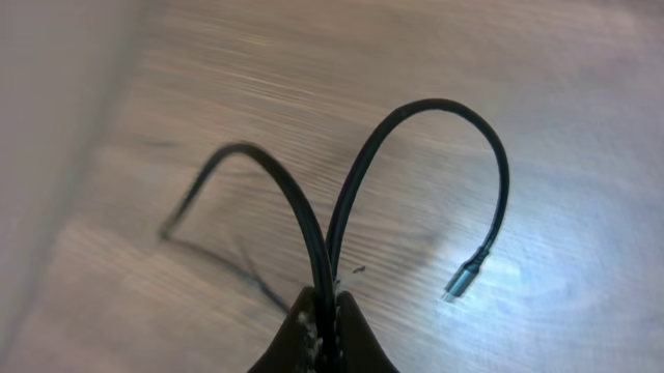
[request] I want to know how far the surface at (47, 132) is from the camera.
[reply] Close to 36.4 cm.
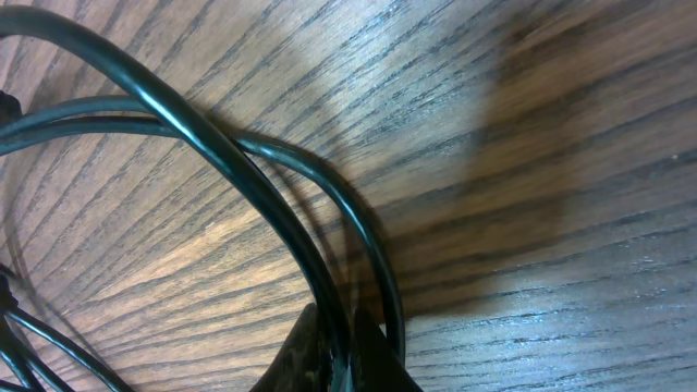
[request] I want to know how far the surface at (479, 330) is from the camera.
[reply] Close to 8.9 cm.
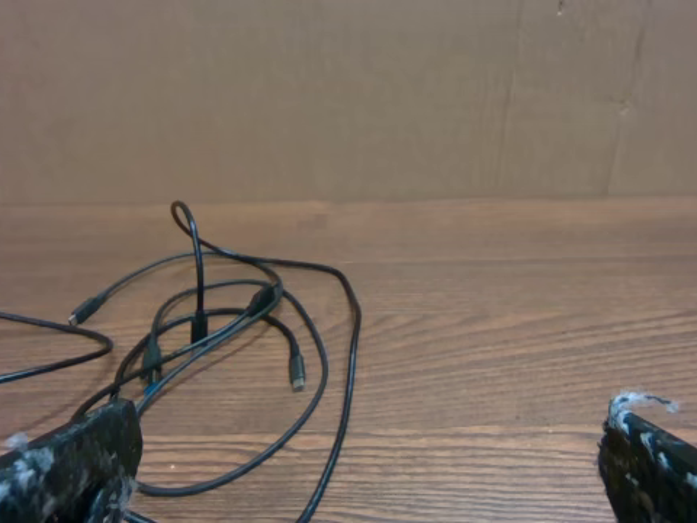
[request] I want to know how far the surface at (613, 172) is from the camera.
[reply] Close to 58.4 cm.
